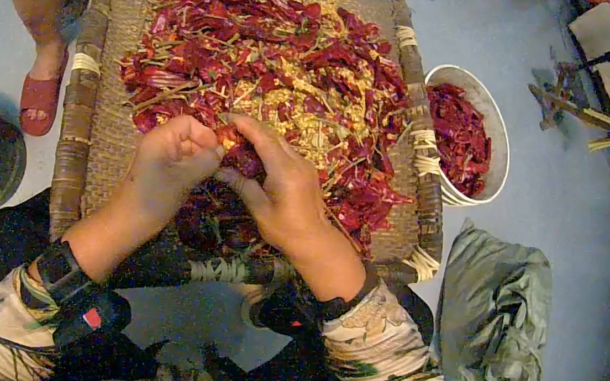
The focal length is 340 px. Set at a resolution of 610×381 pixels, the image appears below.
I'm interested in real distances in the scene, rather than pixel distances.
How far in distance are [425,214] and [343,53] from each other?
28.6 cm

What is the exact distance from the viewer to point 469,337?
0.83m

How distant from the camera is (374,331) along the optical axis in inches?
12.45

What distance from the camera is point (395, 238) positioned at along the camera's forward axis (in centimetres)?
55.6

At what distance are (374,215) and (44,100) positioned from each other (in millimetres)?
763

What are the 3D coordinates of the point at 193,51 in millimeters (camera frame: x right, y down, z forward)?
(-158, -210, 456)

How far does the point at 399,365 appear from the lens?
1.034 ft

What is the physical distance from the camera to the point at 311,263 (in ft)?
1.00

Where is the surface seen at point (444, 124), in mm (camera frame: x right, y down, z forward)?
(301, -145, 676)

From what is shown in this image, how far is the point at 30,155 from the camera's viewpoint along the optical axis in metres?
0.59

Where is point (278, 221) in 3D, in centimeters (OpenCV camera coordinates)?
(-2.3, 2.7, 29.3)

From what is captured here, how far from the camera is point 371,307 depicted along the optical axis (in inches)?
12.32

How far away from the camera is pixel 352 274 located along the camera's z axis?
1.052 ft

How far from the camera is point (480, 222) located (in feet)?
7.42

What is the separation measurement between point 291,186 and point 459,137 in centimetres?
54.3
